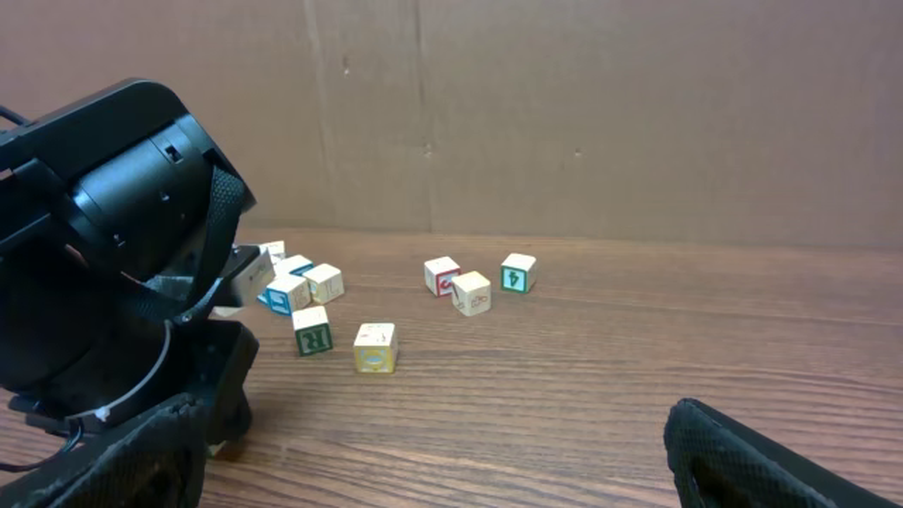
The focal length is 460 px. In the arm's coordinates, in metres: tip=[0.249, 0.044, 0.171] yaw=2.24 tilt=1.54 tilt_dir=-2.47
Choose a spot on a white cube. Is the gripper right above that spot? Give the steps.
White cube: pixel (287, 289)
Going straight down, the gripper lands: below the picture
Offset right in the picture ≈ -0.171 m
Offset up in the picture ≈ 0.322 m
Picture right, in the arm's axes = (cos(yaw), sin(yaw)) = (cos(2.24), sin(2.24)) = (-0.620, 0.784)
Picture up, in the arm's axes = (-sin(yaw), cos(yaw)) = (-0.784, -0.620)
Move = offset right × picture right + offset up × picture up = -0.171 × (-0.620, 0.784) + 0.322 × (-0.784, -0.620) = (-0.146, -0.334) m
New position = tip + move = (0.249, 0.044) + (-0.146, -0.334) = (0.103, -0.290) m
Distance to move = √((-0.146)² + (-0.334)²) = 0.365 m
Lined up (within 0.02 m)? 0.365 ≥ 0.02, so no
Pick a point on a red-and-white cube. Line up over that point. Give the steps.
Red-and-white cube: pixel (440, 268)
Going straight down, the gripper lands: below the picture
Offset right in the picture ≈ -0.018 m
Offset up in the picture ≈ 0.355 m
Picture right, in the arm's axes = (cos(yaw), sin(yaw)) = (cos(2.24), sin(2.24)) = (-0.620, 0.784)
Picture up, in the arm's axes = (-sin(yaw), cos(yaw)) = (-0.784, -0.620)
Move = offset right × picture right + offset up × picture up = -0.018 × (-0.620, 0.784) + 0.355 × (-0.784, -0.620) = (-0.267, -0.234) m
New position = tip + move = (0.249, 0.044) + (-0.267, -0.234) = (-0.018, -0.190) m
Distance to move = √((-0.267)² + (-0.234)²) = 0.355 m
Lined up before moving (within 0.02 m)? 0.355 ≥ 0.02, so no
